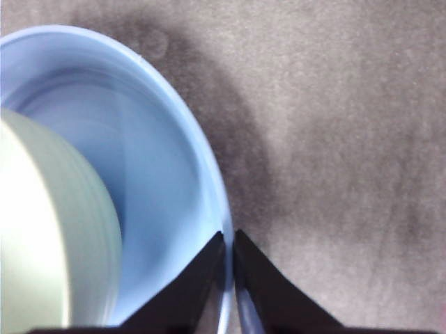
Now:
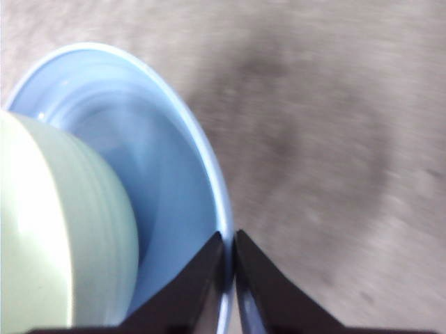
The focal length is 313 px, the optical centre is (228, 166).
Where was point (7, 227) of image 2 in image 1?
out of view
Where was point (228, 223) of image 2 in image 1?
moved
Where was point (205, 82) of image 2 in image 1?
out of view
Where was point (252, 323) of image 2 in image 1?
on the gripper
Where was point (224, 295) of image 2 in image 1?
moved
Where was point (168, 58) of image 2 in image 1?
out of view
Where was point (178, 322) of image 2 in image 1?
on the gripper
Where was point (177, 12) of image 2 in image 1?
out of view
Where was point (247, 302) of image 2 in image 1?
on the gripper
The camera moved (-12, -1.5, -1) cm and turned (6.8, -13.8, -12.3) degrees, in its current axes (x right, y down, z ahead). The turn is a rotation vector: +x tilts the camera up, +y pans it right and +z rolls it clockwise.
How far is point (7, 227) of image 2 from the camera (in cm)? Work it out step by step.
Same point in image 1: out of view, so can't triangulate
Estimated depth: about 18.5 cm
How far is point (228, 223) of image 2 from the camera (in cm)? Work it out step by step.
Same point in image 1: it moved, so can't triangulate
Estimated depth: about 11.4 cm
